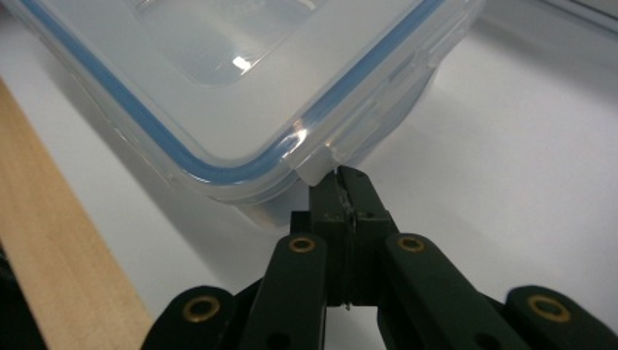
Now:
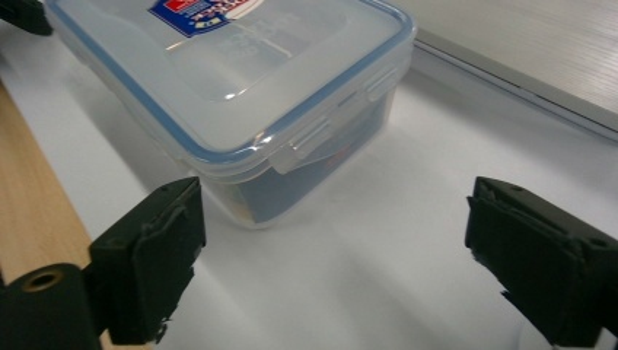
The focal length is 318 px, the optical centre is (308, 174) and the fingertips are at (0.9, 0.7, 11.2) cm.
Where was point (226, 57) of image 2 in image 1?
[222, 14]
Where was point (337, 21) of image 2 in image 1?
out of view
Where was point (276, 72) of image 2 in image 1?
[295, 34]
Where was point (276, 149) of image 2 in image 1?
[308, 155]
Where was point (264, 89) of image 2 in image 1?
[282, 62]
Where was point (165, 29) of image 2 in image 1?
out of view
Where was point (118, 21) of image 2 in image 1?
out of view
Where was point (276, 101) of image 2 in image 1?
[301, 79]
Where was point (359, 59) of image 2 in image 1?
[416, 6]
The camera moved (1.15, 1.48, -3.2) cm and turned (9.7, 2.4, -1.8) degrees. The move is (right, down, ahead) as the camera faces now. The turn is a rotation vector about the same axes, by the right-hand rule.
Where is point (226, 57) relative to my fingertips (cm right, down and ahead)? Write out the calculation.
Same point in image 1: (222, 14)
Lens distortion: too large to triangulate
Depth ≈ 14.0 cm
Right of the camera = (x - centre x) · depth / focal length = (226 - 308) · 14.0 / 318 = -3.6 cm
Down from the camera = (y - centre y) · depth / focal length = (57 - 174) · 14.0 / 318 = -5.2 cm
Offset = (right, down, depth) - fingertips = (-3.6, -5.2, 14.0) - (0.9, 0.7, 11.2) = (-4.5, -5.9, 2.8) cm
Between the fingers? no
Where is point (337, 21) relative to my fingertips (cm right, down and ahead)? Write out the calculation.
Same point in image 1: out of view, so can't triangulate
Depth ≈ 15.1 cm
Right of the camera = (x - centre x) · depth / focal length = (337 - 308) · 15.1 / 318 = 1.4 cm
Down from the camera = (y - centre y) · depth / focal length = (21 - 174) · 15.1 / 318 = -7.3 cm
Offset = (right, down, depth) - fingertips = (1.4, -7.3, 15.1) - (0.9, 0.7, 11.2) = (0.5, -8.0, 3.9) cm
Between the fingers? no
